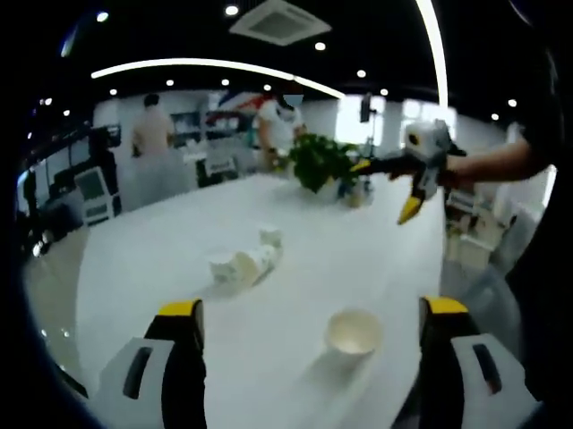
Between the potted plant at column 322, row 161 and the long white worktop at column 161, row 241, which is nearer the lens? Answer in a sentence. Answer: Comparing how far the long white worktop at column 161, row 241 and the potted plant at column 322, row 161 are from the camera, the nearer is the long white worktop.
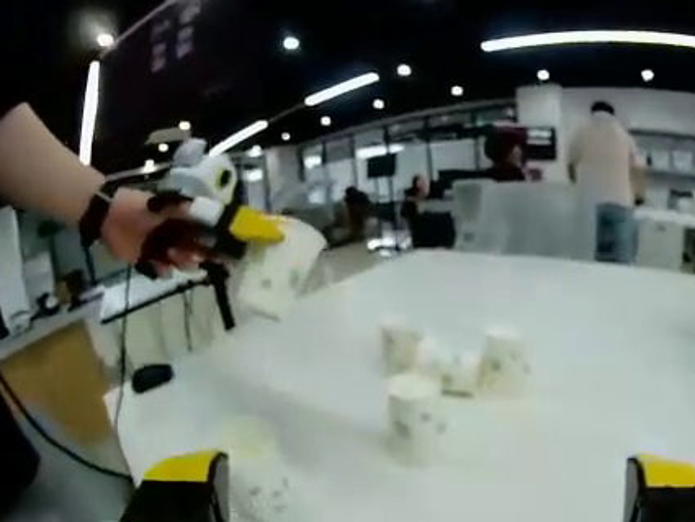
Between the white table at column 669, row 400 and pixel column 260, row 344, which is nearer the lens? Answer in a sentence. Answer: Comparing how far pixel column 260, row 344 and the white table at column 669, row 400 are from the camera, the nearer is the white table at column 669, row 400.
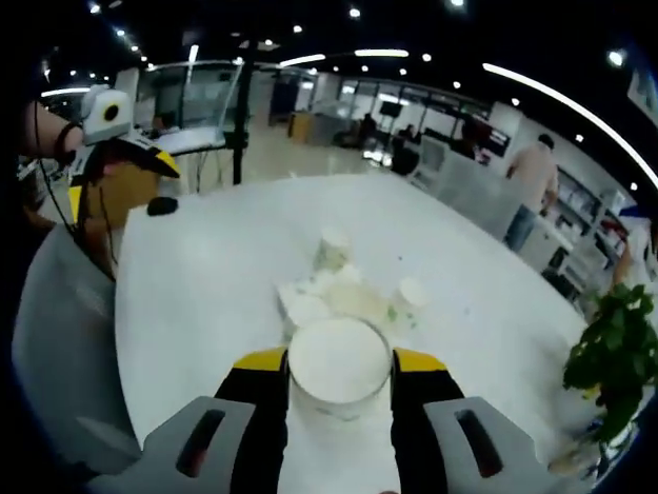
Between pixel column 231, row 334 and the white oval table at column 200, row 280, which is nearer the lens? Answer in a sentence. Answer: Comparing how far the white oval table at column 200, row 280 and pixel column 231, row 334 are from the camera, the nearer is pixel column 231, row 334.
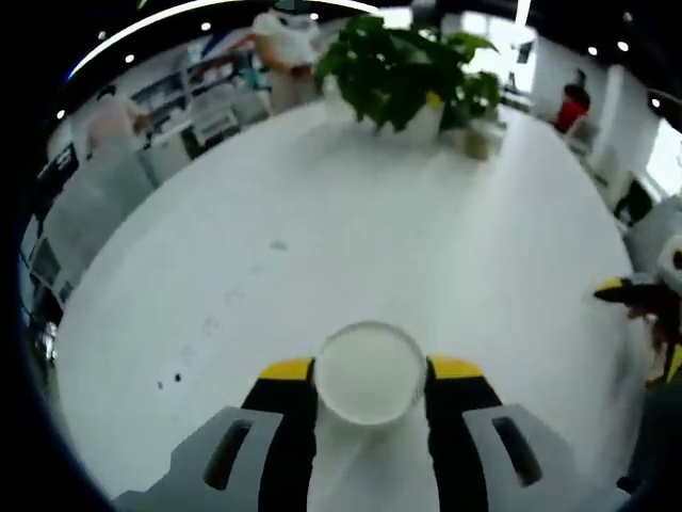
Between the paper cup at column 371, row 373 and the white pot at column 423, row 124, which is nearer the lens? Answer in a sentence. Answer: Comparing how far the white pot at column 423, row 124 and the paper cup at column 371, row 373 are from the camera, the nearer is the paper cup.
